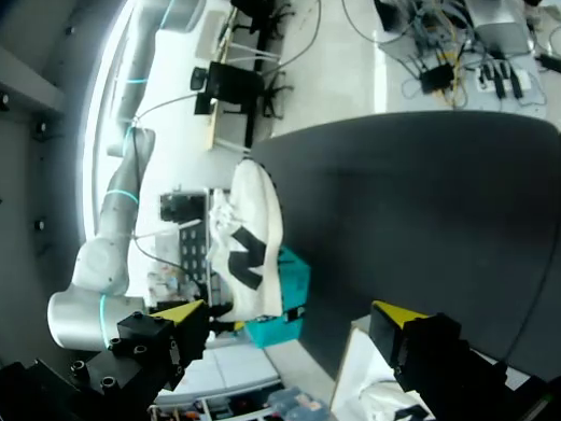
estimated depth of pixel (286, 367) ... 2.46 m
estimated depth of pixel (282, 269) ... 0.62 m
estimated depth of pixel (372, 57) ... 1.24 m
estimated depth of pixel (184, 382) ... 2.21 m
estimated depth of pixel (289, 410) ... 1.71 m
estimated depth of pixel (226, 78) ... 2.03 m
